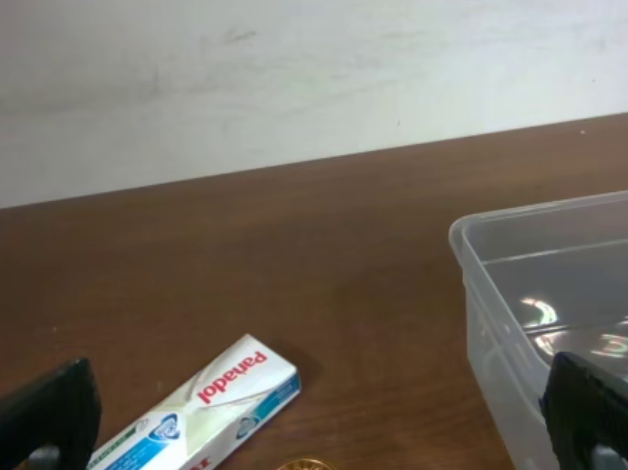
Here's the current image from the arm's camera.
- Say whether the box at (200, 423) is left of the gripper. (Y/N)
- Y
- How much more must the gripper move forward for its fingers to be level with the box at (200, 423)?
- approx. 10.6 centimeters
